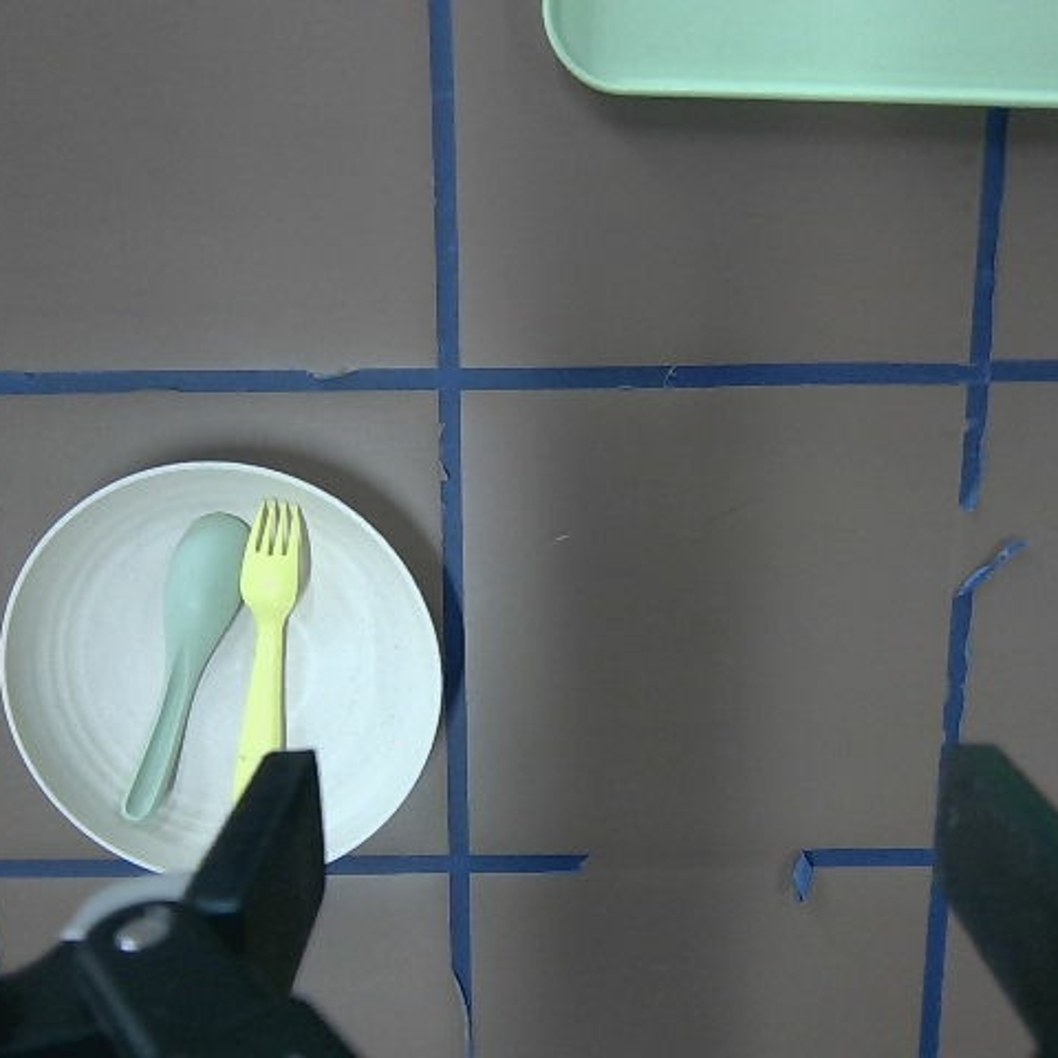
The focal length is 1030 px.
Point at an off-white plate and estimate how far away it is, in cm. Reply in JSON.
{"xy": [82, 627], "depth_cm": 48.0}
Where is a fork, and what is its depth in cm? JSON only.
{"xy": [278, 545], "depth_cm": 46.6}
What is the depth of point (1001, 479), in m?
0.475
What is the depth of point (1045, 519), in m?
0.479
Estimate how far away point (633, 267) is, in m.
0.457
